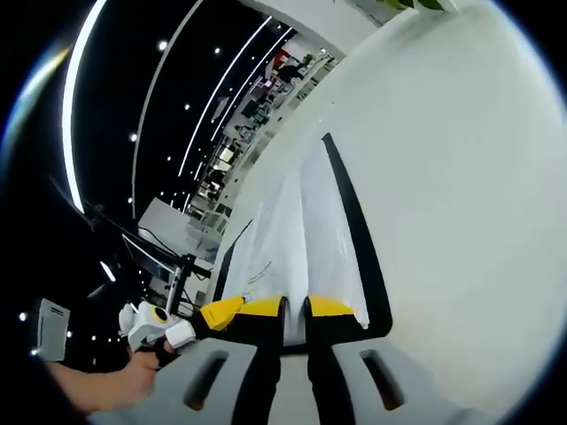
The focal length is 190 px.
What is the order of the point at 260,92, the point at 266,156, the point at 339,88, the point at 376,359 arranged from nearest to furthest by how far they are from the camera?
the point at 376,359 < the point at 339,88 < the point at 266,156 < the point at 260,92

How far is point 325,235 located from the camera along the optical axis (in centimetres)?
17.2

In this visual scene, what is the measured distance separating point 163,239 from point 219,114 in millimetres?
4418

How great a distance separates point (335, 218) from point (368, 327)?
0.105 m

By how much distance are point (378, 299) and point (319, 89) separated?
0.813 m

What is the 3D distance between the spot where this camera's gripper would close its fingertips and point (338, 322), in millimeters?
54

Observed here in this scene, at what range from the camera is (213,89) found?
3.885 meters

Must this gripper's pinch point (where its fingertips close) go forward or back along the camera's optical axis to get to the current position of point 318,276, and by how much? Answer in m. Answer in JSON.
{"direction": "forward", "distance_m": 0.023}

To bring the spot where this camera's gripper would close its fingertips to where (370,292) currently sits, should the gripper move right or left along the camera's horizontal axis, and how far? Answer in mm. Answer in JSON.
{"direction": "right", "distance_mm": 49}

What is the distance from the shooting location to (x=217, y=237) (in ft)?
11.321

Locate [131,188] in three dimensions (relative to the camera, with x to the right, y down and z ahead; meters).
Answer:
(-3.270, -0.580, 2.766)

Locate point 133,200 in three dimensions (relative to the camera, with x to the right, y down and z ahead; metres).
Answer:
(-3.465, -0.348, 3.017)

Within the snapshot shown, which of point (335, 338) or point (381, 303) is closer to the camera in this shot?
point (335, 338)

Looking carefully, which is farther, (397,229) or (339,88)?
(339,88)

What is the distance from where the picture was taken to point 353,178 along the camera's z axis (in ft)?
0.620

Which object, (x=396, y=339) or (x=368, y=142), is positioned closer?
(x=396, y=339)

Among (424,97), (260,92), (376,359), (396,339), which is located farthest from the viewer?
(260,92)

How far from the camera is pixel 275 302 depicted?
3.88 inches

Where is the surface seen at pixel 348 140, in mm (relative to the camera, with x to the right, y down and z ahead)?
(81, -107, 238)

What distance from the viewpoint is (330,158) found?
0.836ft

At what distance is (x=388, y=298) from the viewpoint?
0.097 m

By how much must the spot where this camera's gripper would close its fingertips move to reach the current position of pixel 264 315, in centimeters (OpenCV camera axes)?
(-1.7, -1.3, -4.3)

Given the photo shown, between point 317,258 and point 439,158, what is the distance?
13.3 centimetres

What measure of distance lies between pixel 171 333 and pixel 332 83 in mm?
738

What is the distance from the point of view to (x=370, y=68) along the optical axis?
0.300 meters

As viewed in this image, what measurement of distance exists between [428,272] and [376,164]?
0.389 ft

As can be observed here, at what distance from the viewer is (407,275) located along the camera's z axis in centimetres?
9.4
